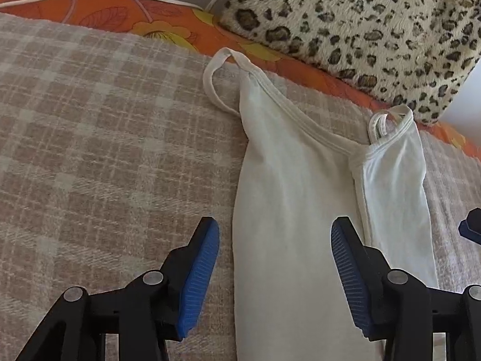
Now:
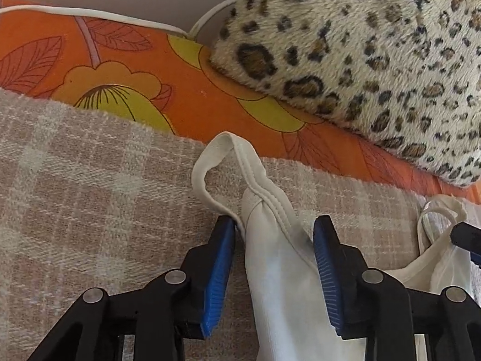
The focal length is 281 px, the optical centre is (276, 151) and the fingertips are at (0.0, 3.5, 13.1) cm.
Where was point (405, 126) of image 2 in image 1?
[354, 61]
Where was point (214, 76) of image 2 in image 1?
[222, 31]
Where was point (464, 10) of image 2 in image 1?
out of view
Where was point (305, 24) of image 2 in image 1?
out of view
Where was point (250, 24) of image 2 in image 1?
out of view
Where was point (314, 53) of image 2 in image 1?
[282, 12]
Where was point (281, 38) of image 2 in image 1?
[261, 4]
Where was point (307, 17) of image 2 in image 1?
out of view
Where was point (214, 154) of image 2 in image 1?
[220, 57]
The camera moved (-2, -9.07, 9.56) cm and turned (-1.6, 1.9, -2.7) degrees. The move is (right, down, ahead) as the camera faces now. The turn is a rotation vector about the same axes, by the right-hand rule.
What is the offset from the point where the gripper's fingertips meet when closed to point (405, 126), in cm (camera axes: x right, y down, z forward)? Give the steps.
In image 1: (354, 61)
Lens distortion: too large to triangulate
Estimated depth: about 21.9 cm
Right of the camera: about 10.9 cm
Down from the camera: about -2.1 cm
From the fingertips = (right, down, depth) - fingertips = (10.9, -2.1, 21.9) - (0.0, 3.5, 13.1) = (10.9, -5.6, 8.8) cm
Would closing now pinch that exact spot? no
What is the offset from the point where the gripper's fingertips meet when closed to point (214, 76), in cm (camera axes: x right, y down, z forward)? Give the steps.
In image 1: (222, 31)
Lens distortion: too large to triangulate
Estimated depth: about 17.8 cm
Right of the camera: about -4.1 cm
Down from the camera: about -4.9 cm
From the fingertips = (right, down, depth) - fingertips = (-4.1, -4.9, 17.8) - (0.0, 3.5, 13.1) = (-4.1, -8.4, 4.7) cm
Would closing now pinch that exact spot? no
